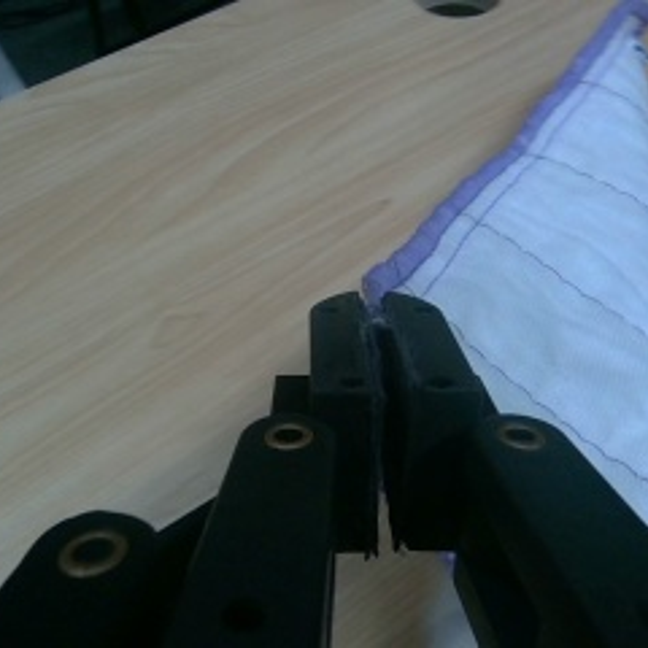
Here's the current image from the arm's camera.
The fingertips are 77mm off the table.
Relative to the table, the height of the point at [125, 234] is 0mm.
